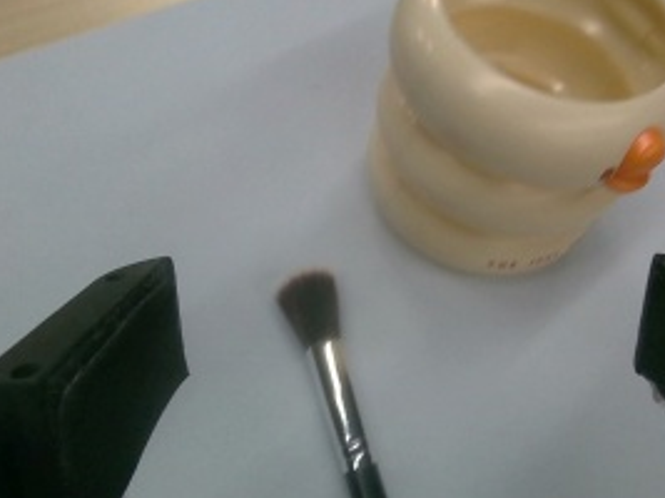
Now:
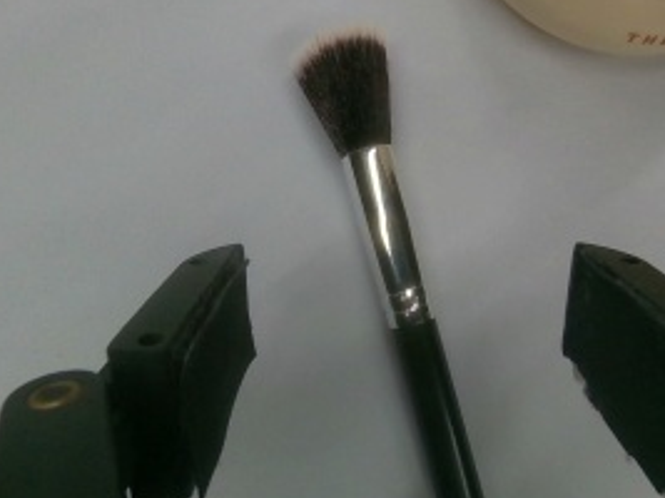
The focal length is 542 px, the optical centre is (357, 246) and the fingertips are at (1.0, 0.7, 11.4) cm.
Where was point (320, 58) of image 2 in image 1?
[290, 285]
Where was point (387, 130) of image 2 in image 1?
[338, 330]
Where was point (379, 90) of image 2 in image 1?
[331, 304]
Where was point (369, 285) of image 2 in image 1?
[325, 438]
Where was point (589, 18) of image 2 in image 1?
[462, 253]
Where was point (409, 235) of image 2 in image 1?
[355, 405]
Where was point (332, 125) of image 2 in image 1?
[299, 328]
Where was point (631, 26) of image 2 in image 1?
[489, 255]
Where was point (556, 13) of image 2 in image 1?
[443, 251]
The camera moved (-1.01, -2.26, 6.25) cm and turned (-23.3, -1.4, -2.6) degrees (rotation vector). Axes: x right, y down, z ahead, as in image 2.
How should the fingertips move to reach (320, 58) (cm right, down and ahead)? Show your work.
Match in image 1: (290, 285)
Lens distortion: small, but the shift is too small to rely on once the turn is undone
Depth ≈ 13.6 cm
Right of the camera = (x - centre x) × depth / focal length = (320 - 357) × 13.6 / 542 = -0.9 cm
Down from the camera = (y - centre y) × depth / focal length = (58 - 246) × 13.6 / 542 = -4.7 cm
Offset = (right, down, depth) - fingertips = (-0.9, -4.7, 13.6) - (1.0, 0.7, 11.4) = (-1.9, -5.4, 2.2) cm
Between the fingers? no
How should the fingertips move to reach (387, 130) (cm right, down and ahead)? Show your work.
Match in image 1: (338, 330)
Lens distortion: small
With the camera's turn undone = (338, 330) rotated by (23.3, 1.4, 2.6) degrees = (352, 105)
Parallax in x = 352 - 387 = -35 px
Pixels from centre = 352 - 357 = -5 px
Depth = (focal length × move right - pixels from centre × move ahead) / parallax = (542 × (-1.01) - (-5) × 6.25) / (-35) = (-547.42 - (-31.25)) / (-35) = -516.17 / (-35) = 14.7 cm
Right of the camera = (x - centre x) × depth / focal length = (387 - 357) × 14.7 / 542 = 0.8 cm
Down from the camera = (y - centre y) × depth / focal length = (130 - 246) × 14.7 / 542 = -3.1 cm
Offset = (right, down, depth) - fingertips = (0.8, -3.1, 14.7) - (1.0, 0.7, 11.4) = (-0.2, -3.8, 3.3) cm
Between the fingers? no
